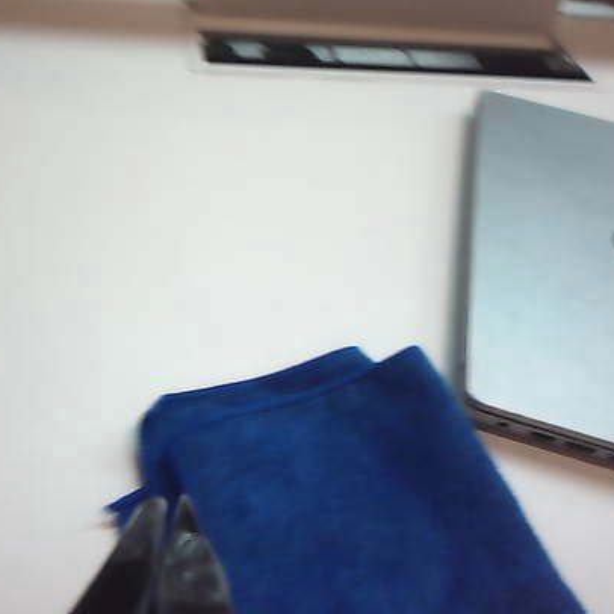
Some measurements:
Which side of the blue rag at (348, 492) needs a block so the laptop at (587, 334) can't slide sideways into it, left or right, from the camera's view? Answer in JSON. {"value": "right"}
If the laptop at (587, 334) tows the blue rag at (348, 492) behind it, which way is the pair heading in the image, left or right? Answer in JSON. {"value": "right"}
